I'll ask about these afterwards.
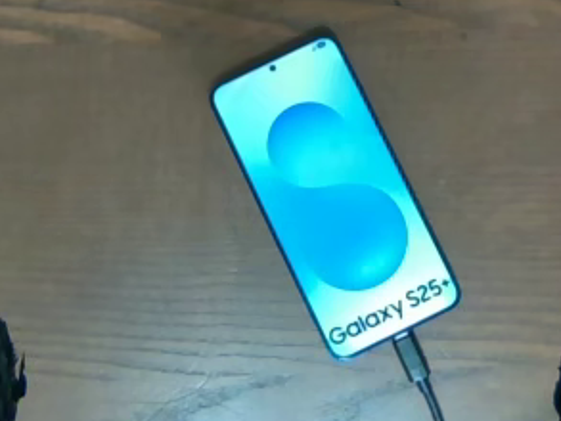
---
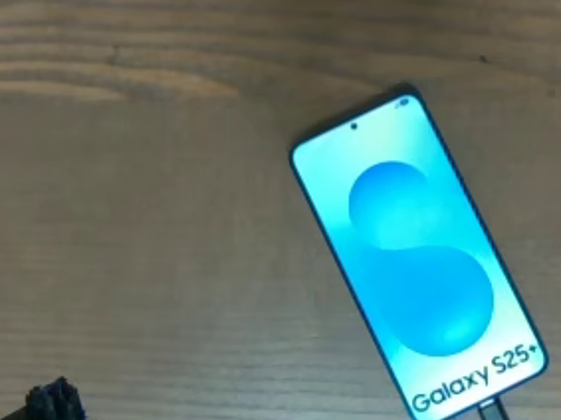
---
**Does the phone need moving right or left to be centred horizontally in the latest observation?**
left

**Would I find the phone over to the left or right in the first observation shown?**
right

